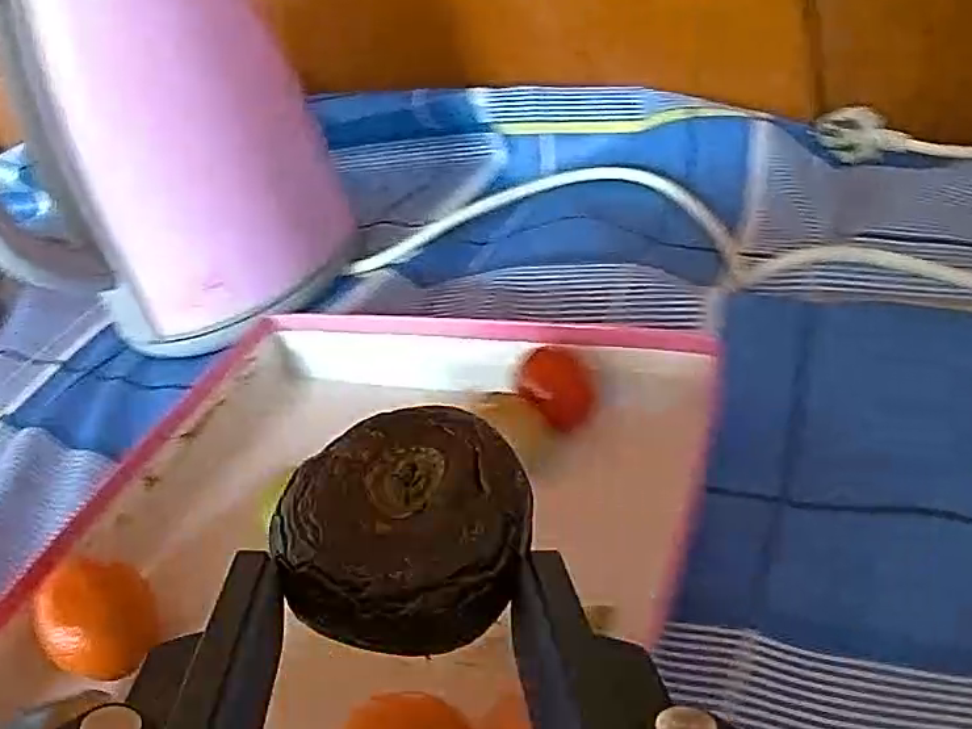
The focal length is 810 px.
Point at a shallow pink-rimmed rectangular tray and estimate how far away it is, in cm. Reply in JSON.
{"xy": [175, 508], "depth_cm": 28.3}
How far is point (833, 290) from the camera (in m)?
0.282
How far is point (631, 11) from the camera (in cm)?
41.7
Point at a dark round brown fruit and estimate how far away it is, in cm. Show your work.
Location: (401, 532)
Opposite edges: (289, 484), (515, 568)
Size in pixels = sqrt((515 - 289)**2 + (568 - 484)**2) = 241 px
Physical size ~ 3.7 cm
Depth = focal length * physical size / size in pixels = 810 * 3.7 / 241 = 12.4 cm
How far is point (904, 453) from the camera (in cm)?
21.9
